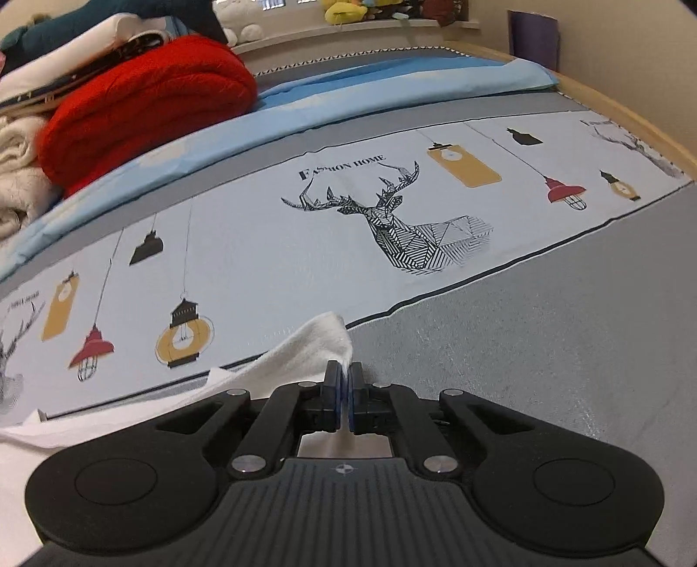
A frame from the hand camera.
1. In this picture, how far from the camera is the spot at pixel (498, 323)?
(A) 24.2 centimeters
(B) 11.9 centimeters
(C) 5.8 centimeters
A
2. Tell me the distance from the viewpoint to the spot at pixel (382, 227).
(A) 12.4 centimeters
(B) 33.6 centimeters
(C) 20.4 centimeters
B
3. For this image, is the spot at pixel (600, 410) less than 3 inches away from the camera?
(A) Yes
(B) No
B
